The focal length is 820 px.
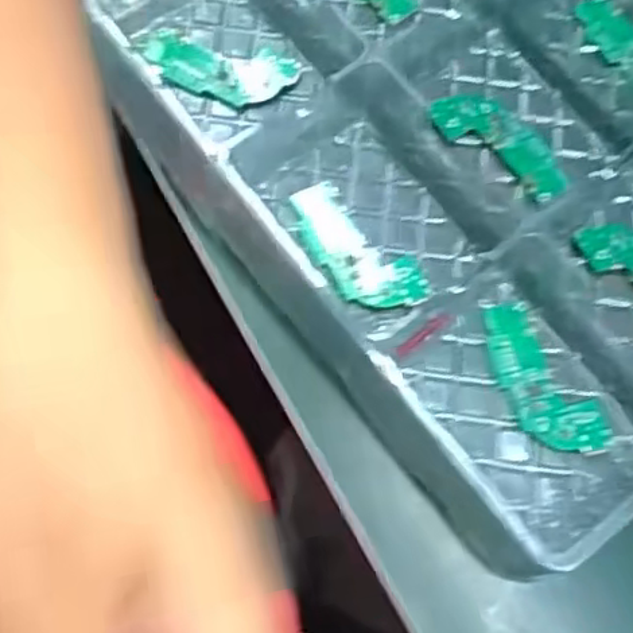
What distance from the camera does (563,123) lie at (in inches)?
13.45

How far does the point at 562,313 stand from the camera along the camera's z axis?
31.2 cm

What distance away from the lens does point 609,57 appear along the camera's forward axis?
351 mm

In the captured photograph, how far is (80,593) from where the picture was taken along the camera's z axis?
13.2 centimetres

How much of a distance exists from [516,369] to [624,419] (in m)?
0.043

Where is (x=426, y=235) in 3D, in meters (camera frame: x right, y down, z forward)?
(0.044, -0.032, 0.323)

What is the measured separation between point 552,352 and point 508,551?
0.256 ft

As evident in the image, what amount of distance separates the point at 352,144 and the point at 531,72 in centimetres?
8.7

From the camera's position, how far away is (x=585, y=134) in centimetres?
34.2

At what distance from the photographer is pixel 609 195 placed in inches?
13.04

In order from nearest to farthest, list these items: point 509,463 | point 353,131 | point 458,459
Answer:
point 458,459
point 509,463
point 353,131

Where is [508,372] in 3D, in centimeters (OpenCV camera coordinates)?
(7.2, 2.1, 30.6)

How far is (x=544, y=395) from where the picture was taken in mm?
303

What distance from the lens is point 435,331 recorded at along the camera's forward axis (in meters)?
0.310

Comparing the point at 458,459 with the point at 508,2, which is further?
the point at 508,2

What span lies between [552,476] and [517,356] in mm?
45

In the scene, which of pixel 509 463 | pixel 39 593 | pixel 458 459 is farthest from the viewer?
pixel 509 463

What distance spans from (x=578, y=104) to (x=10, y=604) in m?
0.301

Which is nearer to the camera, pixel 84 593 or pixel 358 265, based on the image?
pixel 84 593

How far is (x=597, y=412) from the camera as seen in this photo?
30.0 centimetres

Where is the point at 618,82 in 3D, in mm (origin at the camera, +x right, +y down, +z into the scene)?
(130, -100, 348)

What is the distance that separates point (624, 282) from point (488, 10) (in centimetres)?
13.5

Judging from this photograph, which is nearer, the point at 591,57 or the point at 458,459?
the point at 458,459
